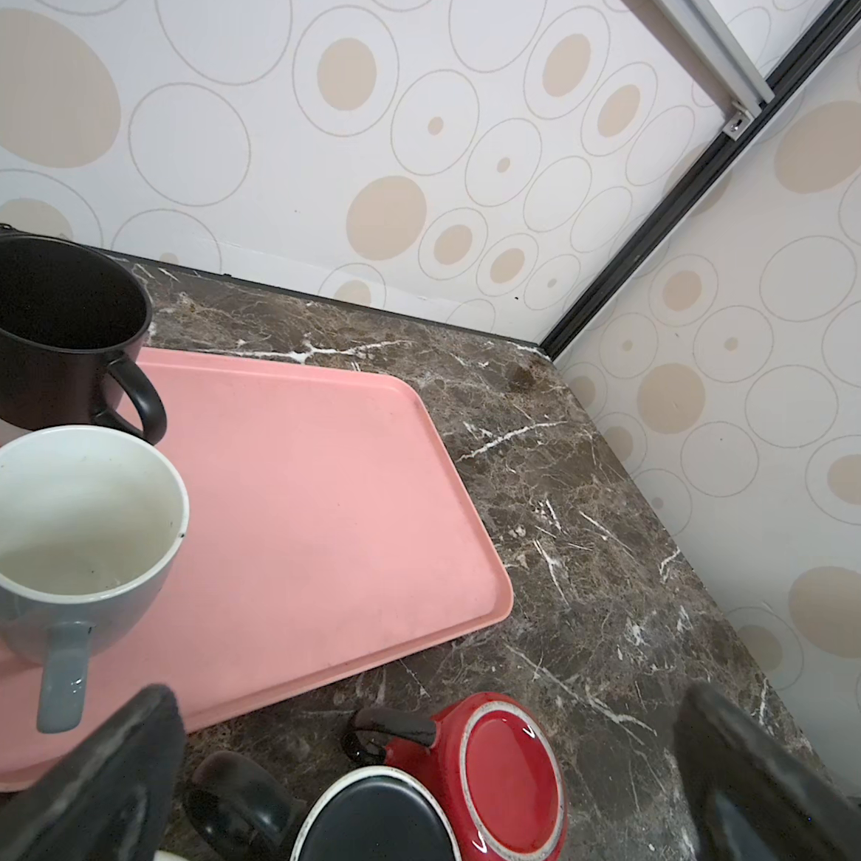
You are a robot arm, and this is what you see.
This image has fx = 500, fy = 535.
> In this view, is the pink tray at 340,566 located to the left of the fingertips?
yep
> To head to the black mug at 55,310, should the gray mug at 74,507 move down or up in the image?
up
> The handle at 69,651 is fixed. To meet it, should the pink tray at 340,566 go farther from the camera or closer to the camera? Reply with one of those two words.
closer
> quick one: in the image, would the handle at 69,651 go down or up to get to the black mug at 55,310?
up
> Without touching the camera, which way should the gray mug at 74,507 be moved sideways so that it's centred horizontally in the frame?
right
